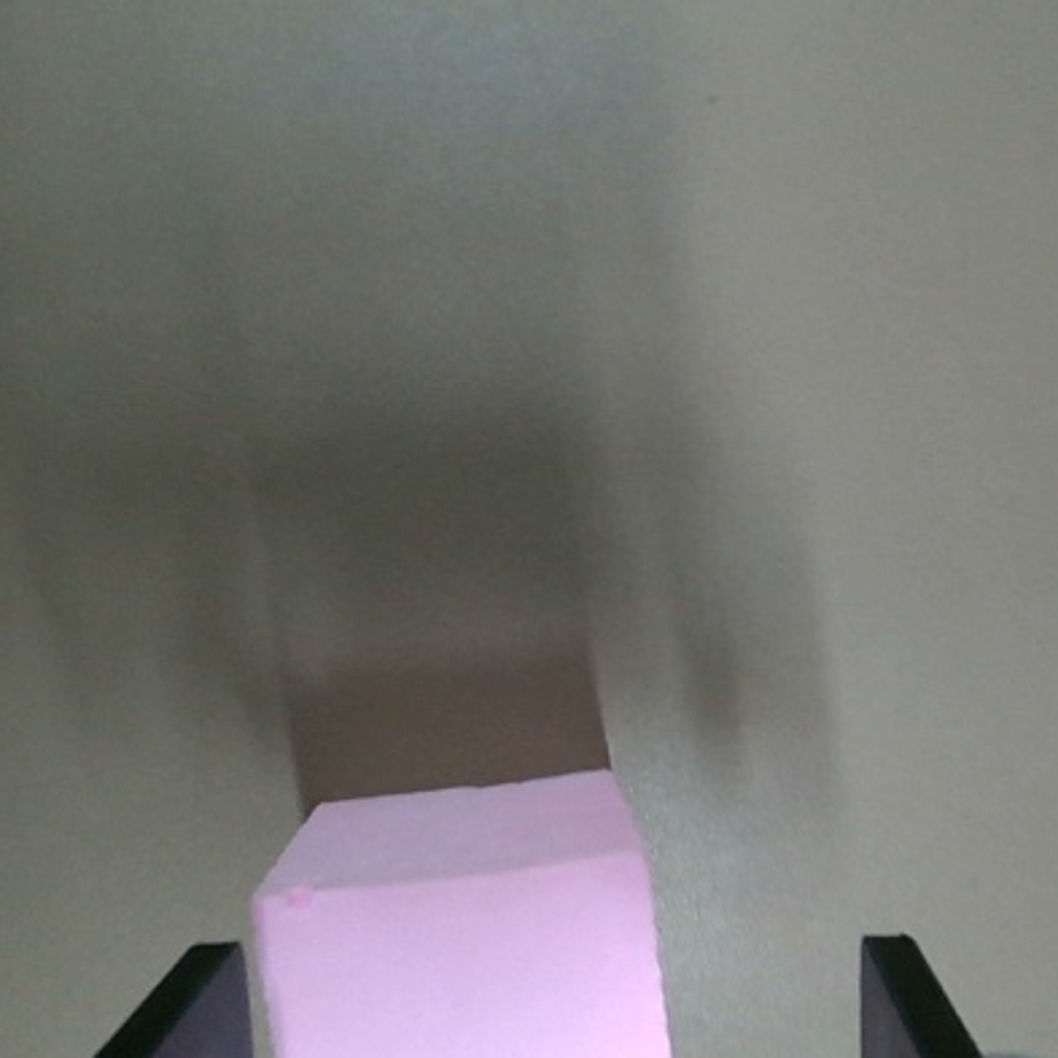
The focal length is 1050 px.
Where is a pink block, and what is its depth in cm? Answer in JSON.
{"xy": [461, 973], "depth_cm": 16.4}
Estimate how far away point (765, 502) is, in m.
0.23
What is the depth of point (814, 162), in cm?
22.6
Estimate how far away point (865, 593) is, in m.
0.23
